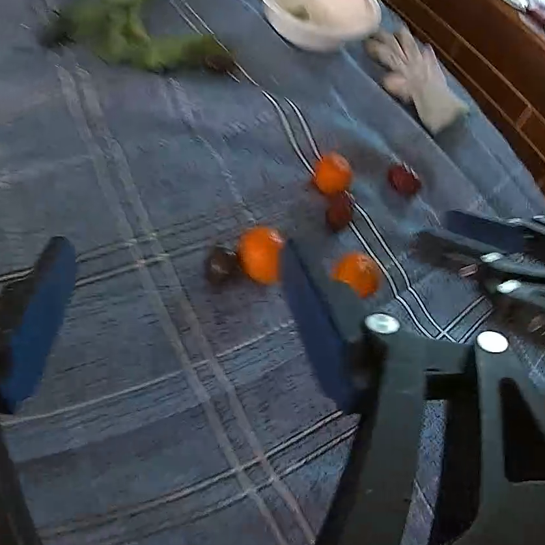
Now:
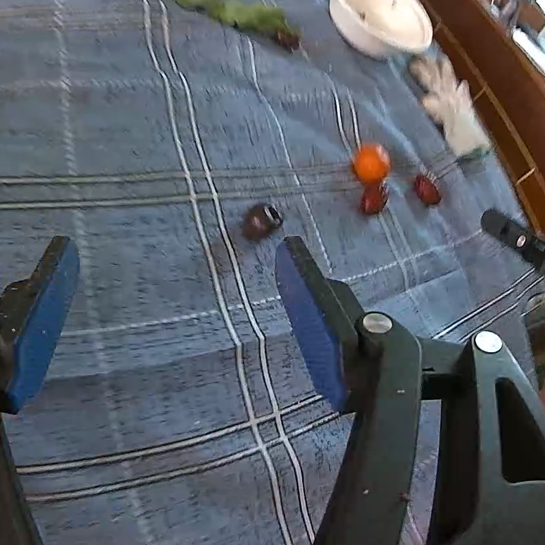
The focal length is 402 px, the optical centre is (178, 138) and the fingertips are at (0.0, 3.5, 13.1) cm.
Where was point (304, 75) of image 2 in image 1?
[244, 99]
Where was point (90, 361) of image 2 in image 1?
[64, 438]
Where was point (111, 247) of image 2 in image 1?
[68, 330]
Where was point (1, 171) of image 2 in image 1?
out of view
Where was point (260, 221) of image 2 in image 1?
[220, 266]
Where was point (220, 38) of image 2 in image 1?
[150, 87]
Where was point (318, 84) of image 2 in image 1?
[259, 105]
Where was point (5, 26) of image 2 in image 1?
out of view
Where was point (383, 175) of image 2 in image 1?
[346, 182]
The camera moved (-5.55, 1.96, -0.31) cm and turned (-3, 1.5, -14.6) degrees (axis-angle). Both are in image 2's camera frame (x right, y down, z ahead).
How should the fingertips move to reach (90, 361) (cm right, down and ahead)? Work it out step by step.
Same point in image 1: (64, 438)
Lens distortion: too large to triangulate
Depth ≈ 16.8 cm
Right of the camera ≈ -4.2 cm
Down from the camera ≈ 10.7 cm
Offset = (right, down, depth) − fingertips = (-4.2, 10.7, 16.8) − (0.0, 3.5, 13.1) = (-4.2, 7.2, 3.7) cm
Would closing now pinch that exact spot? no
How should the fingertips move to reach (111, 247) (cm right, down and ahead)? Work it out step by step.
Same point in image 1: (68, 330)
Lens distortion: too large to triangulate
Depth ≈ 20.8 cm
Right of the camera ≈ -3.6 cm
Down from the camera ≈ 5.8 cm
Offset = (right, down, depth) − fingertips = (-3.6, 5.8, 20.8) − (0.0, 3.5, 13.1) = (-3.6, 2.3, 7.7) cm
Would closing now pinch that exact spot? no
